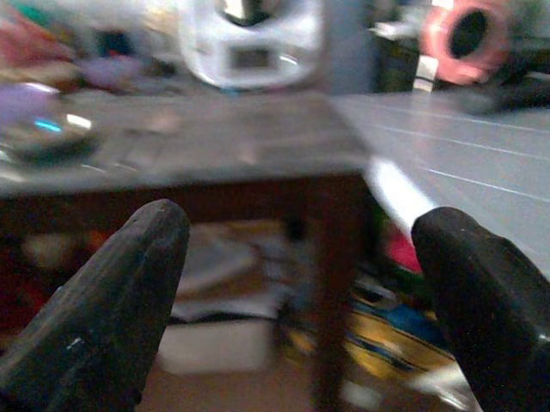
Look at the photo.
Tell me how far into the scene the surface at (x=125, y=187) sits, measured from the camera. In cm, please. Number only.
40.1
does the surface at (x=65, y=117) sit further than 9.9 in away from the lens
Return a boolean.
true
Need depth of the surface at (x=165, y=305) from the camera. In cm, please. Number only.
8.1
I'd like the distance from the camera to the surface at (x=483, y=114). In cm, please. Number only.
48.1
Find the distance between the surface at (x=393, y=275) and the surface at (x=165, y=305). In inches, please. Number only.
33.9
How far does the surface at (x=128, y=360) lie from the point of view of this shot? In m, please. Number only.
0.064
